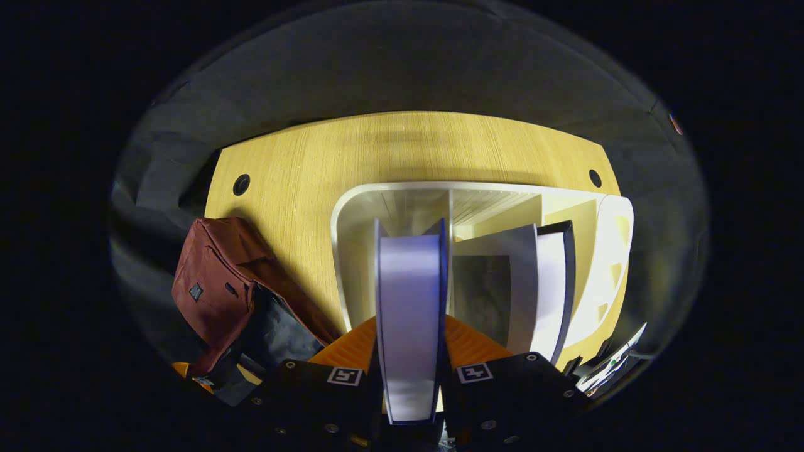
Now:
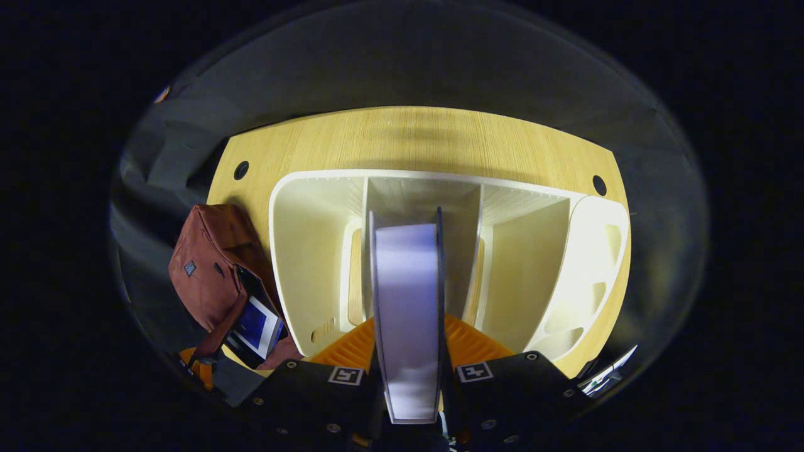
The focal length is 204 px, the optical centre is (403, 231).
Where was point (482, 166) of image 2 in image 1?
[498, 169]
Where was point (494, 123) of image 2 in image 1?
[500, 127]
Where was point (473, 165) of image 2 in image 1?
[489, 168]
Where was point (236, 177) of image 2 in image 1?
[236, 192]
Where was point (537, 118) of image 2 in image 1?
[538, 121]
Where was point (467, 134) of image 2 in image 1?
[479, 138]
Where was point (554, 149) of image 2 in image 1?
[554, 149]
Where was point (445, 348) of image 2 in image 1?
on the gripper
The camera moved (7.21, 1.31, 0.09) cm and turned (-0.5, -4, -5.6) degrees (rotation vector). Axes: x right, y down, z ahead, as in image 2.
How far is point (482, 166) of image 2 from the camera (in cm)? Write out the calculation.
Match in image 1: (498, 169)
Lens distortion: too large to triangulate
Estimated depth ~ 31.4 cm
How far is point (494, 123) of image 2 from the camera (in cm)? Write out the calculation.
Match in image 1: (500, 127)
Lens distortion: too large to triangulate
Estimated depth ~ 32.0 cm
